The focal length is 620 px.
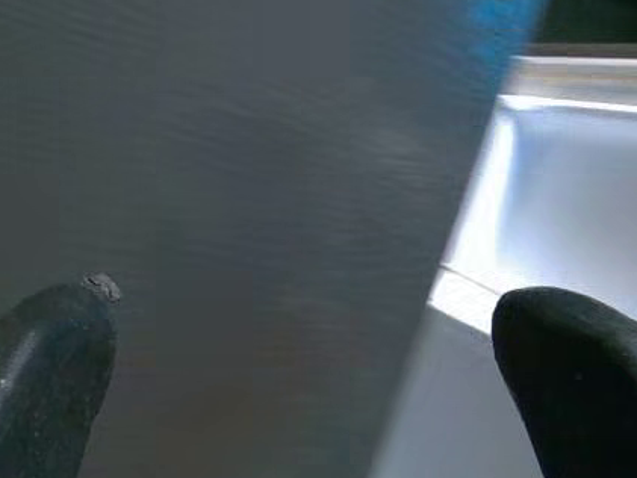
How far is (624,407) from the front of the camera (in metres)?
0.07

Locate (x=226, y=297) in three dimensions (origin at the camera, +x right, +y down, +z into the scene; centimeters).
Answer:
(-2.6, 1.6, 17.0)

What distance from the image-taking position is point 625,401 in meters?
0.07

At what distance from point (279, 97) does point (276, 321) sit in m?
0.06

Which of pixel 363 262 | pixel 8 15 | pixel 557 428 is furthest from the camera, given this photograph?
pixel 363 262

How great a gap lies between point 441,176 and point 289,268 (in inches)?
1.96

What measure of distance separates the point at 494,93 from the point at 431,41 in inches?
0.89

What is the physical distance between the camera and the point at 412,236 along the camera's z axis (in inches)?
7.07

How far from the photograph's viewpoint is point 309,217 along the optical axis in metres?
0.17

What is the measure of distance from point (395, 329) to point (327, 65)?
77 mm

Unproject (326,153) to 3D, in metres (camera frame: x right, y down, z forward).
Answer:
(0.002, -0.023, 0.169)

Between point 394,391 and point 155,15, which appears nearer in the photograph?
point 155,15

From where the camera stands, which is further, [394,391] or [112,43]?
[394,391]

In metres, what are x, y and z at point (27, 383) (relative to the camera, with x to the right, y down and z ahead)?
(-0.033, 0.016, 0.066)

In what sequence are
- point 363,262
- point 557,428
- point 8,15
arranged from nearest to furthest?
point 557,428, point 8,15, point 363,262

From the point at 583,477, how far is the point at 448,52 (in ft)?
0.40

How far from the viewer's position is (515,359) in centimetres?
9.6

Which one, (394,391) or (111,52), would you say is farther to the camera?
(394,391)

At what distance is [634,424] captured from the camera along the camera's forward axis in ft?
0.23

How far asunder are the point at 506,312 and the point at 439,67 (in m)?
0.09

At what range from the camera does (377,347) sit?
0.602ft

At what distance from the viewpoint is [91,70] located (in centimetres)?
15.1

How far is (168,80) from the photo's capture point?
15.6 centimetres
